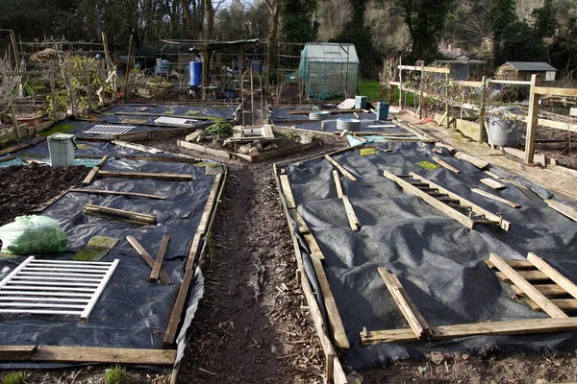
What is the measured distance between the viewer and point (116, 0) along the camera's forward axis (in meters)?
27.0

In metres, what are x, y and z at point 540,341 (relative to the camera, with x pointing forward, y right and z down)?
(3.47, 1.94, 1.15)

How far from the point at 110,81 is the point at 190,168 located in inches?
361

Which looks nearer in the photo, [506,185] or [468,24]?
[506,185]

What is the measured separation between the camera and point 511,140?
9758 mm

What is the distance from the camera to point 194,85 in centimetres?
1852

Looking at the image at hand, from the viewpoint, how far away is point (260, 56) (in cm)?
2650

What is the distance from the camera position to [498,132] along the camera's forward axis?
980 centimetres

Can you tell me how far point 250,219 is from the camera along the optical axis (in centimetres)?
648

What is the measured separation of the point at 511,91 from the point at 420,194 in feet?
50.7

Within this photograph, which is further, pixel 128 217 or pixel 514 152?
pixel 514 152

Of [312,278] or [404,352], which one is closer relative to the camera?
[404,352]

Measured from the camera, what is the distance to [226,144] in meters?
10.0

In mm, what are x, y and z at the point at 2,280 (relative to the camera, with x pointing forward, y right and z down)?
(4047, -2565, 798)

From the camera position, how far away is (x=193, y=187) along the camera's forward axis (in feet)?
23.1

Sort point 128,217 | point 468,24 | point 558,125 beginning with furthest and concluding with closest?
point 468,24
point 558,125
point 128,217

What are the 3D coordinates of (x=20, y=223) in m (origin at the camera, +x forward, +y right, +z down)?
(4.62, -2.74, 0.32)

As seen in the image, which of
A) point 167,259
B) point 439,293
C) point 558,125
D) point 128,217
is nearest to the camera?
point 439,293

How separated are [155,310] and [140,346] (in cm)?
46

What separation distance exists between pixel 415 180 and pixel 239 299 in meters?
3.90

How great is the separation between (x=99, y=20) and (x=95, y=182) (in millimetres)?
24950

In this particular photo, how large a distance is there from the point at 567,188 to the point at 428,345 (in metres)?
5.09

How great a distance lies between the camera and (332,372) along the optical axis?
10.2 ft
